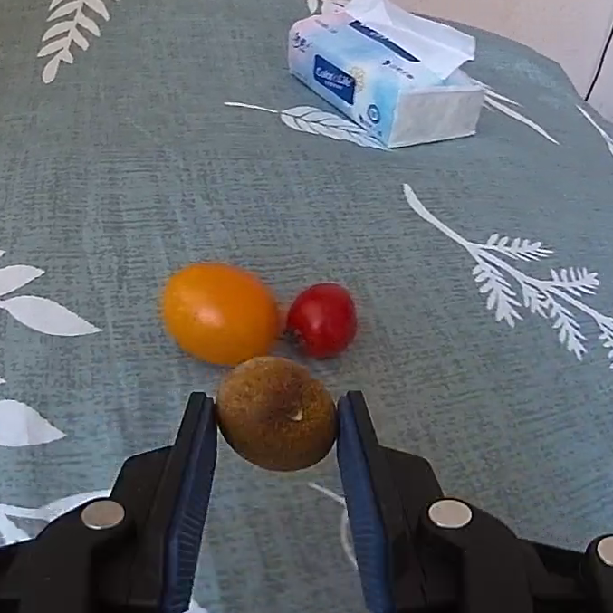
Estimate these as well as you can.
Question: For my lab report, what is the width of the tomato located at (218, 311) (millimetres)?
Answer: The tomato located at (218, 311): about 43 mm.

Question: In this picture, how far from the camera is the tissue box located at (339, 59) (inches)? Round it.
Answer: 14 in or so.

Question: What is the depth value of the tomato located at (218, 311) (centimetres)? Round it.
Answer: About 20 cm.

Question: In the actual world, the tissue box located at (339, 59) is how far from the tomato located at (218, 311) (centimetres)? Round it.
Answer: It's about 24 cm.

